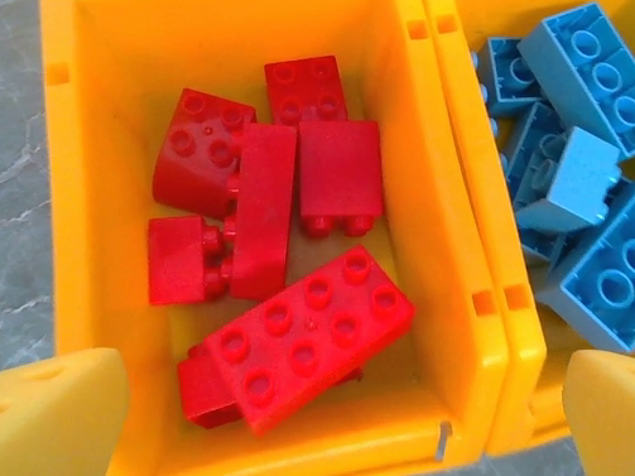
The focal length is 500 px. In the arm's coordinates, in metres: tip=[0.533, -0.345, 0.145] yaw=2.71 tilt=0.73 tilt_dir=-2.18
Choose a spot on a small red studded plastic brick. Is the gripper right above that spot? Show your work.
Small red studded plastic brick: pixel (287, 349)
Spot straight below the gripper: (316, 353)
Gap right in the image ≈ -0.009 m
Gap up in the image ≈ 0.001 m
Image right, in the arm's axes = (cos(yaw), sin(yaw)) = (cos(2.71), sin(2.71)) = (-0.908, 0.418)
Image up, in the arm's axes = (-sin(yaw), cos(yaw)) = (-0.418, -0.908)
Move = gap right · image right + gap up · image up = -0.009 · (-0.908, 0.418) + 0.001 · (-0.418, -0.908) = (0.008, -0.005) m
Target = tip + move = (0.533, -0.345) + (0.008, -0.005) = (0.541, -0.350) m
Distance to move = √(0.008² + (-0.005)²) = 0.009 m
Lined up (within 0.02 m)? 0.009 < 0.02, so yes
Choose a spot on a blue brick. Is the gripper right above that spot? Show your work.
Blue brick: pixel (590, 77)
Spot straight below the gripper: (316, 353)
Gap right in the image ≈ 0.109 m
Gap up in the image ≈ 0.102 m
Image right, in the arm's axes = (cos(yaw), sin(yaw)) = (cos(2.71), sin(2.71)) = (-0.908, 0.418)
Image up, in the arm's axes = (-sin(yaw), cos(yaw)) = (-0.418, -0.908)
Move = gap right · image right + gap up · image up = 0.109 · (-0.908, 0.418) + 0.102 · (-0.418, -0.908) = (-0.142, -0.047) m
Target = tip + move = (0.533, -0.345) + (-0.142, -0.047) = (0.391, -0.392) m
Distance to move = √((-0.142)² + (-0.047)²) = 0.150 m
Lined up (within 0.02 m)? 0.150 ≥ 0.02, so no
